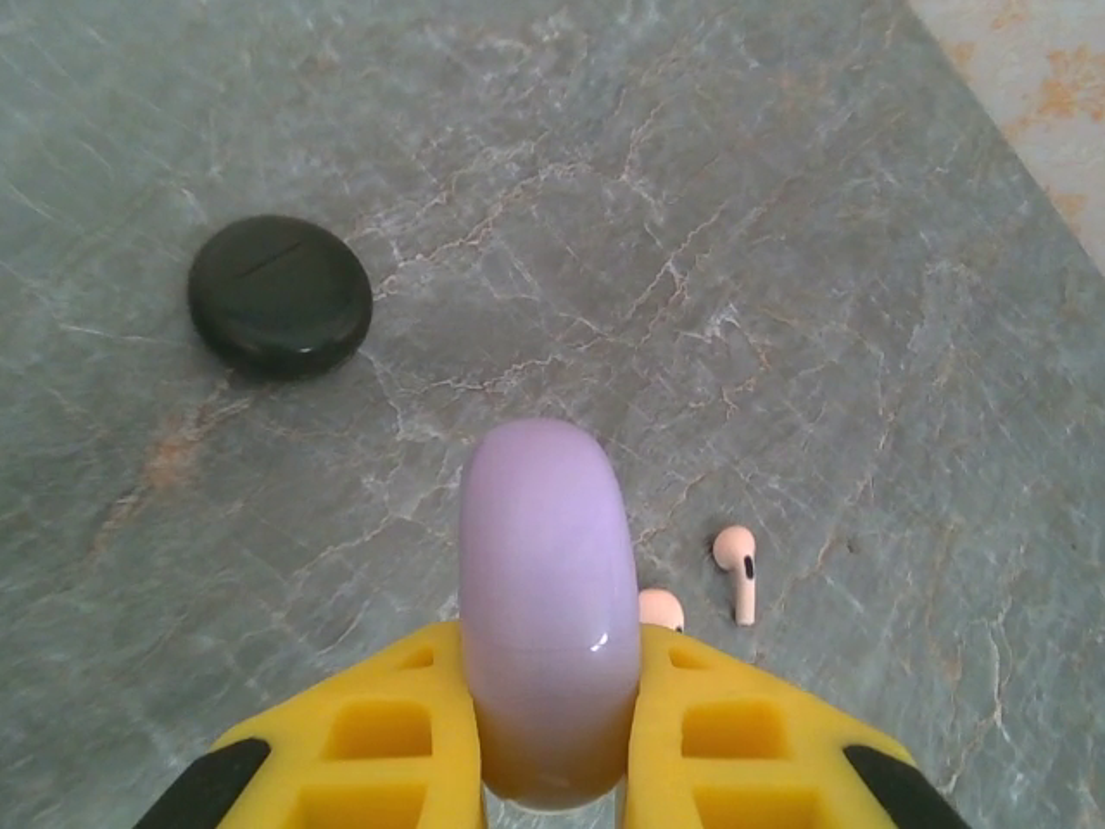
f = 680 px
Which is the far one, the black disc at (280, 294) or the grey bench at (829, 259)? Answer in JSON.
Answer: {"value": "grey bench"}
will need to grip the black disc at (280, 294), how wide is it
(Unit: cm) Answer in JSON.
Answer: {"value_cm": 4.8}
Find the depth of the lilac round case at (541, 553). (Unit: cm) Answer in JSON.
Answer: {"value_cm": 7.0}
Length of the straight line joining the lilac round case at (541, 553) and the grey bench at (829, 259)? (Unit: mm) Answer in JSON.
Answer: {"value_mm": 308}
